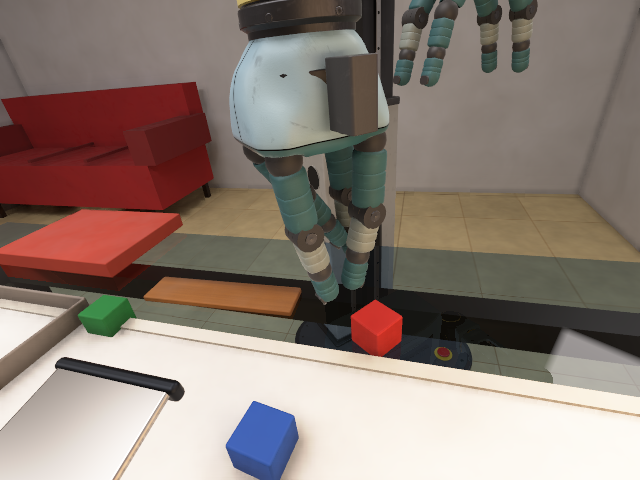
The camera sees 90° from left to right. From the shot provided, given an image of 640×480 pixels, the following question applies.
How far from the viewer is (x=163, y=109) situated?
252.1cm

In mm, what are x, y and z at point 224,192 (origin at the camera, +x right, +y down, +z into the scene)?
(-878, -437, 2964)

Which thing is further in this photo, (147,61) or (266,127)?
(147,61)

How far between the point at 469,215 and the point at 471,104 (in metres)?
0.761

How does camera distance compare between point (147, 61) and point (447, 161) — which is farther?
point (147, 61)

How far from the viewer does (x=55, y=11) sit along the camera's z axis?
2652mm

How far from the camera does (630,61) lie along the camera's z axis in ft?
5.941

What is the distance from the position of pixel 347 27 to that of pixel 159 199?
7.824 feet

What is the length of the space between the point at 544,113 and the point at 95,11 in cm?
343.2

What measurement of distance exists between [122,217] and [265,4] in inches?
23.22

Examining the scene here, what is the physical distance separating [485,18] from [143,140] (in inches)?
85.01

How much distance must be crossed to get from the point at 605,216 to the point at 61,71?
4.403m

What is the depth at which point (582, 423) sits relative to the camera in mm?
235

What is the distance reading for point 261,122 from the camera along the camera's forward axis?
148 millimetres

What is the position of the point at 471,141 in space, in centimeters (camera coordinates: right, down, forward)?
(108.5, -70.5, 230.9)

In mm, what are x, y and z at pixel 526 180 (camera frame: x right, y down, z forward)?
(1498, -432, 2339)

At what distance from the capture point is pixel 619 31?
182.8 centimetres

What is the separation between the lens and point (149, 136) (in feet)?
6.682

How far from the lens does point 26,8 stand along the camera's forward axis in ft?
8.878

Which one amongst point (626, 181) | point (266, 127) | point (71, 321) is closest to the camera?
point (266, 127)

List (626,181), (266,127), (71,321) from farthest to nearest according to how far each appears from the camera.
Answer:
1. (626,181)
2. (71,321)
3. (266,127)

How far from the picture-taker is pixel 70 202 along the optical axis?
249.4 cm
